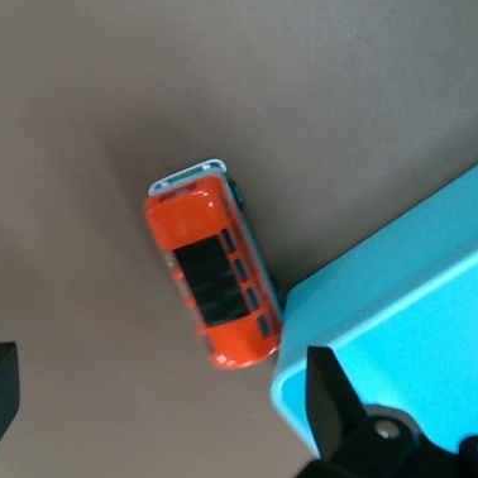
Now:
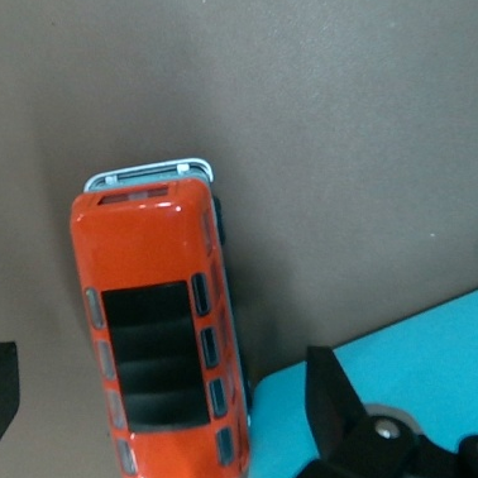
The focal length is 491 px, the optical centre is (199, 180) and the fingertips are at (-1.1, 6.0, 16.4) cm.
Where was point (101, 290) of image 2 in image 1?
[172, 249]
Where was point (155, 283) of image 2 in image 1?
[200, 239]
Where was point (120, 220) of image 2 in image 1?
[174, 208]
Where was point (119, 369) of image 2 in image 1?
[193, 292]
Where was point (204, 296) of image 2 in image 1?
[231, 241]
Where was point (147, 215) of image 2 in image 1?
[188, 202]
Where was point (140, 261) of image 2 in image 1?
[189, 228]
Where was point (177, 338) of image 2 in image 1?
[220, 267]
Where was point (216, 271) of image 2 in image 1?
[236, 225]
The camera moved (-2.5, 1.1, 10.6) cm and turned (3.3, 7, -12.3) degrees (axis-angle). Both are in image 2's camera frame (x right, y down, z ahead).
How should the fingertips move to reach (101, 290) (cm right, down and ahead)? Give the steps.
Same point in image 1: (172, 249)
Lens distortion: small
Without the rotation = (172, 249) rotated by (-3.3, -7, 12.3) degrees = (93, 265)
Parallax in y = 265 − 290 = -25 px
Pixels from centre = 265 − 180 = 85 px
Depth = (focal length × move down − pixels from centre × move ahead) / parallax = (491 × 1.1 − 85 × 10.6) / (-25) = (540.1 − 901) / (-25) = -360.9 / (-25) = 14.4 cm
Right of the camera = (x − centre x) × depth / focal length = (101 − 199) × 14.4 / 491 = -2.9 cm
Down from the camera = (y − centre y) × depth / focal length = (290 − 180) × 14.4 / 491 = 3.2 cm
Offset = (right, down, depth) − fingertips = (-2.9, 3.2, 14.4) − (-1.1, 6.0, 16.4) = (-1.8, -2.8, -2.0) cm
Between the fingers? no
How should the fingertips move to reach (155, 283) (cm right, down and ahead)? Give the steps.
Same point in image 1: (200, 239)
Lens distortion: small
Without the rotation = (200, 239) rotated by (-3.3, -7, 12.3) degrees = (124, 261)
Parallax in x = 124 − 155 = -31 px
Pixels from centre = 124 − 199 = -75 px
Depth = (focal length × move right − pixels from centre × move ahead) / parallax = (491 × (-2.5) − (-75) × 10.6) / (-31) = (-1227.5 − (-795)) / (-31) = -432.5 / (-31) = 14.0 cm
Right of the camera = (x − centre x) × depth / focal length = (155 − 199) × 14.0 / 491 = -1.3 cm
Down from the camera = (y − centre y) × depth / focal length = (283 − 180) × 14.0 / 491 = 2.9 cm
Offset = (right, down, depth) − fingertips = (-1.3, 2.9, 14.0) − (-1.1, 6.0, 16.4) = (-0.2, -3.1, -2.4) cm
Between the fingers? no
